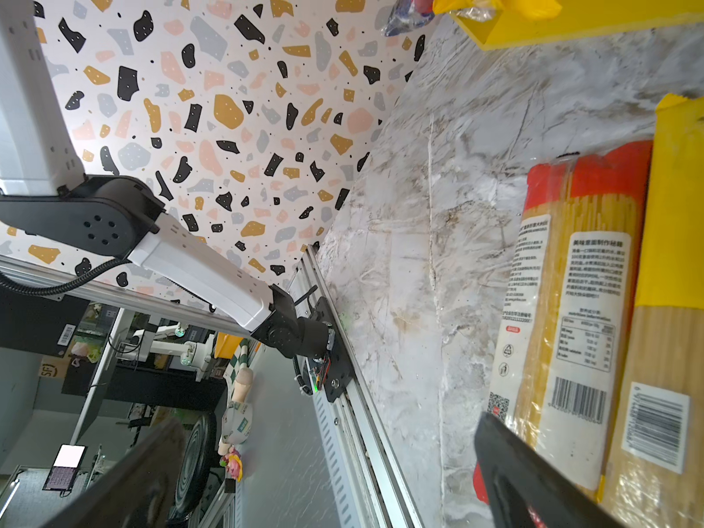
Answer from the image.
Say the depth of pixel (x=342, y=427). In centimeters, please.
44.1
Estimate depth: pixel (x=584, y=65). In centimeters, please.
31.7
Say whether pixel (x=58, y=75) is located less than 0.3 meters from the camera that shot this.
No.
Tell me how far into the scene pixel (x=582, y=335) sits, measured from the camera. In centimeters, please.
22.3
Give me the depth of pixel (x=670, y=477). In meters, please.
0.172
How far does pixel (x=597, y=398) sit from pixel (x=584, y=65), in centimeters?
30.1
